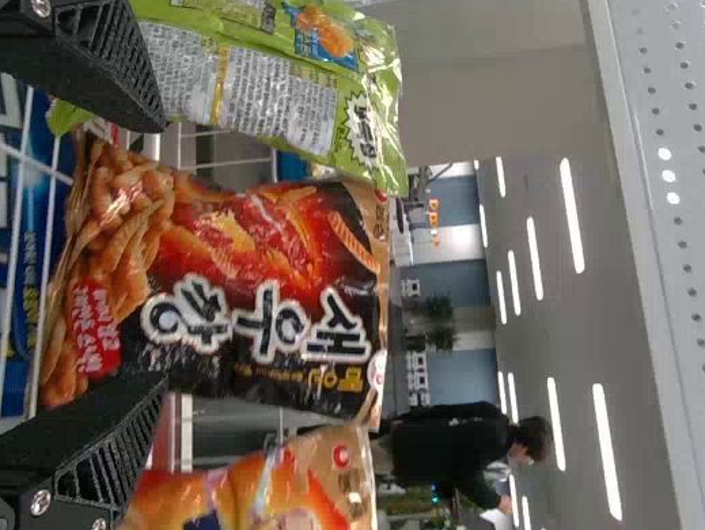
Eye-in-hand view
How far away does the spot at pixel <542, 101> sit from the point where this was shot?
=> Looks like 68.3 inches.
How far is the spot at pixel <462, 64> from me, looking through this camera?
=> Its depth is about 62.2 inches.
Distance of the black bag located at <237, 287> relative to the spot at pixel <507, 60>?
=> Looks like 59.2 inches.
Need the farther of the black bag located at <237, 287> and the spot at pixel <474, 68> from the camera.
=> I'd go with the spot at pixel <474, 68>.
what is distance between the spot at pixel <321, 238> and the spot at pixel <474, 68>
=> Estimated: 57.2 inches.
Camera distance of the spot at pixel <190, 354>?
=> I'd say 11.8 inches.
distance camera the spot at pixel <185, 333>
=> Maybe 11.7 inches.
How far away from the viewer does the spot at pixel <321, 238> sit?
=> 12.8 inches, roughly.
